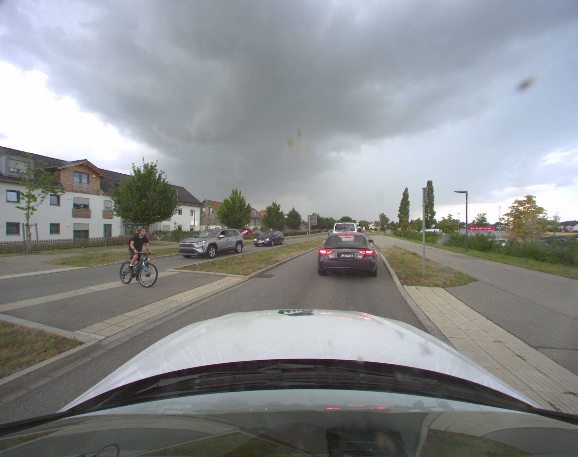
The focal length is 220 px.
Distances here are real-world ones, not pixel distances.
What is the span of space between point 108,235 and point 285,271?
30.0m

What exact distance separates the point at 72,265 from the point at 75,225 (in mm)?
19663

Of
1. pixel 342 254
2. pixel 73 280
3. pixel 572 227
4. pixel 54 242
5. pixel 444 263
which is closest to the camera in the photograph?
pixel 342 254

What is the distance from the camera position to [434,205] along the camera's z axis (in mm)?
68389

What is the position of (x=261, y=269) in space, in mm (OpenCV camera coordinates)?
(-1200, 1545, 8069)

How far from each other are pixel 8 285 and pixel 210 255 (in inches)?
259

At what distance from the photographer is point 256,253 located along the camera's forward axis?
42.1 feet

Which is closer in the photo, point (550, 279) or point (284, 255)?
point (550, 279)

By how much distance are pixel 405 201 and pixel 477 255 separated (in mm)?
65420

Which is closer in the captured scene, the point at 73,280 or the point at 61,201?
the point at 73,280

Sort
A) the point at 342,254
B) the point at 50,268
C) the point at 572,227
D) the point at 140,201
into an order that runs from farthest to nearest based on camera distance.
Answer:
the point at 572,227 → the point at 140,201 → the point at 50,268 → the point at 342,254

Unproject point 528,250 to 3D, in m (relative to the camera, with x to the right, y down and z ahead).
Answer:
(14.78, 1.46, 13.60)

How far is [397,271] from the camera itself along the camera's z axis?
703 cm

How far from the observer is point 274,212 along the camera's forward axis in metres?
38.3

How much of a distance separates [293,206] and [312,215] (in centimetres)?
1092

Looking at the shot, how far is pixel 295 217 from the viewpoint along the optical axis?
50024 millimetres

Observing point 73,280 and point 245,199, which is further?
point 245,199

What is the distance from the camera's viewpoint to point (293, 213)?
5029cm

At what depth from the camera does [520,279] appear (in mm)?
6159

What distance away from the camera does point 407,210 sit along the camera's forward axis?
2754 inches

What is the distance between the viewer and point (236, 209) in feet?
87.0

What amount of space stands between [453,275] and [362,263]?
9.84 feet

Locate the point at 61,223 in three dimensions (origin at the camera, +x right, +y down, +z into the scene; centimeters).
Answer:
(-2429, -39, 2267)
